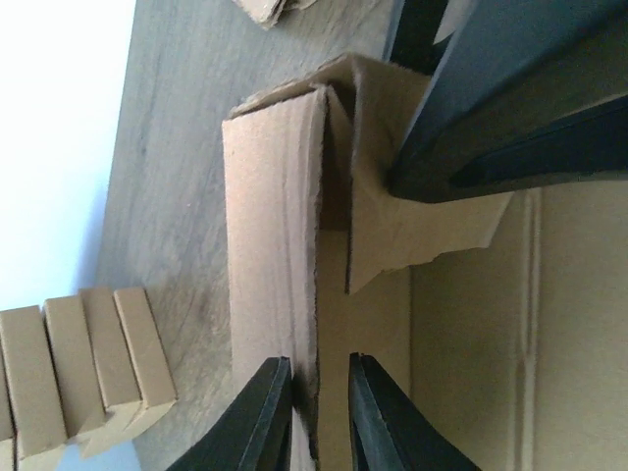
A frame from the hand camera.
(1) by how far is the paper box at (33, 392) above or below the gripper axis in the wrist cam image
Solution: Approximately 18.8 cm down.
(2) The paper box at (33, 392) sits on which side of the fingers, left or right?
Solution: Confirmed: left.
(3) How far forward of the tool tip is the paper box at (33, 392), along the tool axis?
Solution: Approximately 17.0 cm.
